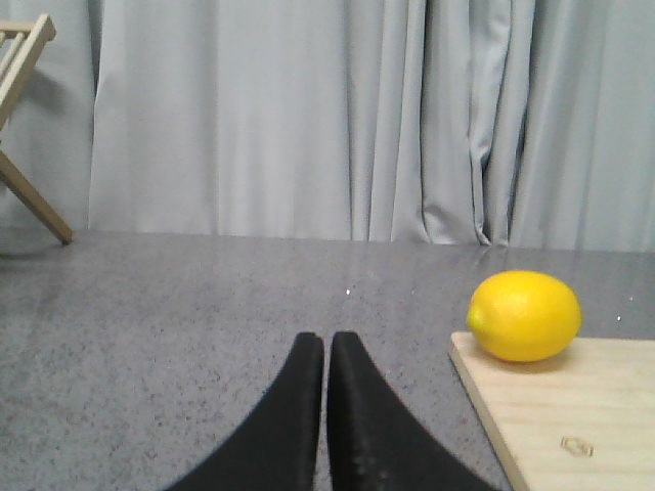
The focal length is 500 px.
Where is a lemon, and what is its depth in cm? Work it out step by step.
Location: (524, 317)
Endpoints: (468, 315), (581, 315)
Size in pixels = 581 - 468 = 113 px
True size ≈ 8.0 cm
Distance = focal length · true size / size in pixels = 500 · 8.0 / 113 = 35.4 cm
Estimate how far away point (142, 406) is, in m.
0.338
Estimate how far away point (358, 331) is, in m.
0.456
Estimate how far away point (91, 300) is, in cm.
50.0
